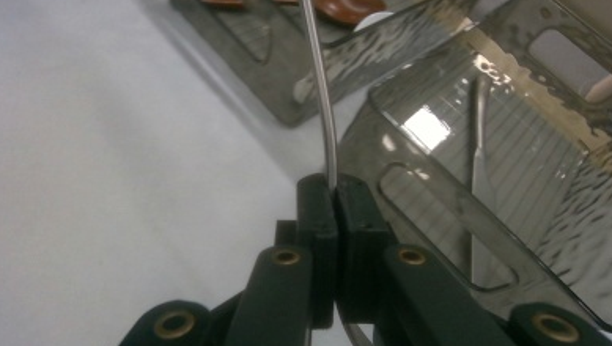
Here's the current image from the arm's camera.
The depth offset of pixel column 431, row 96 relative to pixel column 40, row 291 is 150 mm.
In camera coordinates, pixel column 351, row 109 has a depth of 272 mm.
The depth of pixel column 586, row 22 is 297 mm.
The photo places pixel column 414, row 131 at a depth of 280 mm.
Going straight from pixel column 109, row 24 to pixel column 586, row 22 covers 385 mm.
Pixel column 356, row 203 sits 88 mm from the camera.
